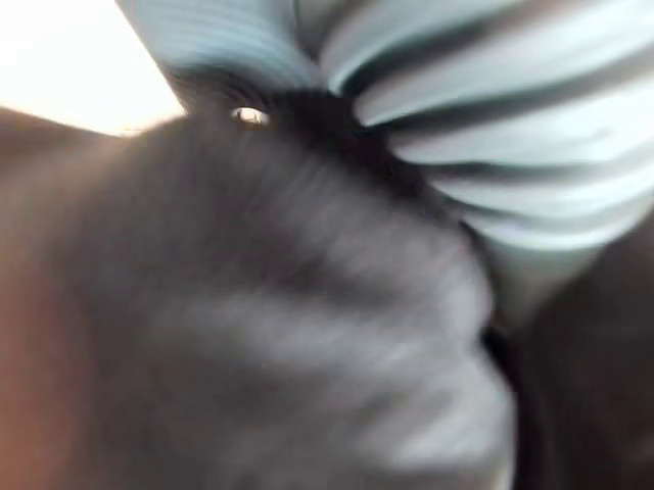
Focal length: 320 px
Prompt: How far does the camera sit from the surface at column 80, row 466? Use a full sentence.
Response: The surface at column 80, row 466 has a depth from the camera of 8.7 cm.

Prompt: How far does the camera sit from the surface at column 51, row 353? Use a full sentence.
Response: The surface at column 51, row 353 has a depth from the camera of 9.8 cm.

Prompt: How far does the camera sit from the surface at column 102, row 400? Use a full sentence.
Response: The surface at column 102, row 400 has a depth from the camera of 9.5 cm.

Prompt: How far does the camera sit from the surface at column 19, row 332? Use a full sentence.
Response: The surface at column 19, row 332 has a depth from the camera of 10.0 cm.

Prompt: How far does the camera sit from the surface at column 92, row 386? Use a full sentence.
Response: The surface at column 92, row 386 has a depth from the camera of 9.6 cm.

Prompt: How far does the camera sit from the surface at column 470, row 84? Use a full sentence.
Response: The surface at column 470, row 84 has a depth from the camera of 8.8 cm.

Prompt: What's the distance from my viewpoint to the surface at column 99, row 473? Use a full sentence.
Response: The distance between the lens and the surface at column 99, row 473 is 8.7 cm.

